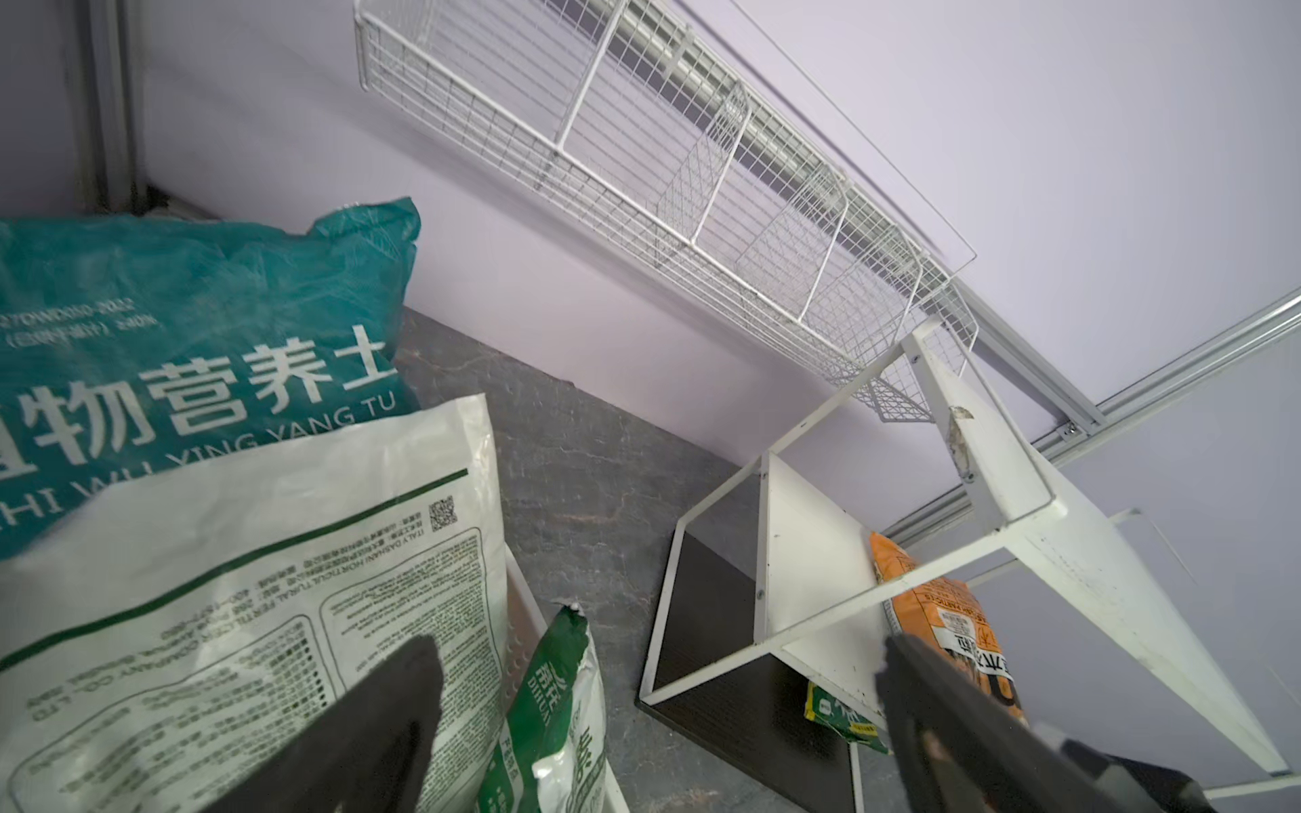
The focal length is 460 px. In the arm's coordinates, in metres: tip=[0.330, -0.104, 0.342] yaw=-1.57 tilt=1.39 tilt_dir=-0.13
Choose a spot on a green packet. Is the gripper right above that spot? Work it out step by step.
Green packet: pixel (544, 774)
Going straight down, the gripper lands: below the image
Gap right in the image ≈ 0.040 m
Gap up in the image ≈ 0.013 m
Image right, in the arm's axes = (cos(yaw), sin(yaw)) = (cos(-1.57), sin(-1.57)) = (0.001, -1.000)
Image up, in the arm's axes = (-sin(yaw), cos(yaw)) = (1.000, 0.001)
Move = gap right × image right + gap up × image up = 0.040 × (0.001, -1.000) + 0.013 × (1.000, 0.001) = (0.013, -0.040) m
New position = tip + move = (0.330, -0.104) + (0.013, -0.040) = (0.343, -0.144) m
Distance to move = √(0.013² + (-0.040)²) = 0.042 m
Lined up (within 0.02 m)? 0.042 ≥ 0.02, so no
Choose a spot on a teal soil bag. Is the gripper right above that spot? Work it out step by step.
Teal soil bag: pixel (196, 343)
Going straight down, the gripper lands: below the image
Gap right in the image ≈ -0.156 m
Gap up in the image ≈ 0.123 m
Image right, in the arm's axes = (cos(yaw), sin(yaw)) = (cos(-1.57), sin(-1.57)) = (0.001, -1.000)
Image up, in the arm's axes = (-sin(yaw), cos(yaw)) = (1.000, 0.001)
Move = gap right × image right + gap up × image up = -0.156 × (0.001, -1.000) + 0.123 × (1.000, 0.001) = (0.123, 0.156) m
New position = tip + move = (0.330, -0.104) + (0.123, 0.156) = (0.453, 0.052) m
Distance to move = √(0.123² + 0.156²) = 0.199 m
Lined up (within 0.02 m)? 0.199 ≥ 0.02, so no
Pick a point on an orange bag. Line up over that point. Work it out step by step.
Orange bag: pixel (937, 614)
Going straight down, the gripper lands: below the image
Gap right in the image ≈ 0.378 m
Gap up in the image ≈ 0.158 m
Image right, in the arm's axes = (cos(yaw), sin(yaw)) = (cos(-1.57), sin(-1.57)) = (0.001, -1.000)
Image up, in the arm's axes = (-sin(yaw), cos(yaw)) = (1.000, 0.001)
Move = gap right × image right + gap up × image up = 0.378 × (0.001, -1.000) + 0.158 × (1.000, 0.001) = (0.158, -0.378) m
New position = tip + move = (0.330, -0.104) + (0.158, -0.378) = (0.488, -0.482) m
Distance to move = √(0.158² + (-0.378)²) = 0.410 m
Already lined up (within 0.02 m)? 0.410 ≥ 0.02, so no
